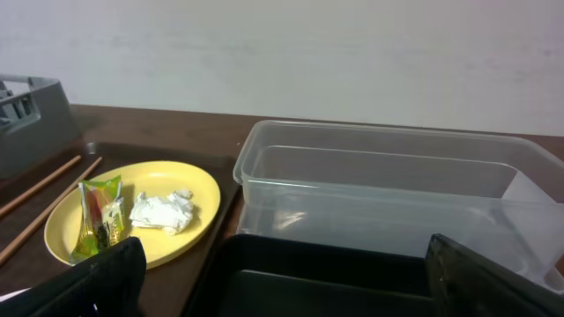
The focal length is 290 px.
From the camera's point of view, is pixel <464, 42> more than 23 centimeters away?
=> Yes
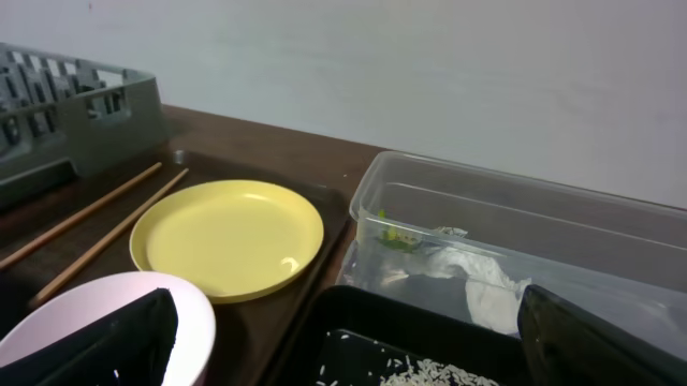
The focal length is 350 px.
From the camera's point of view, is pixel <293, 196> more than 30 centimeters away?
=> Yes
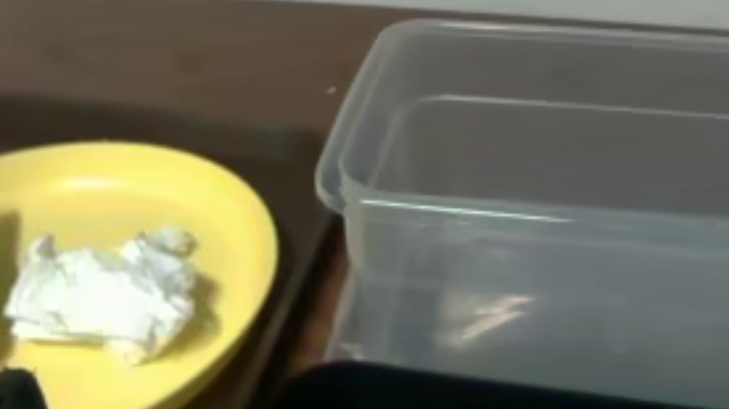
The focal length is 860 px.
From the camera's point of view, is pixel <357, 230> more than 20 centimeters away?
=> Yes
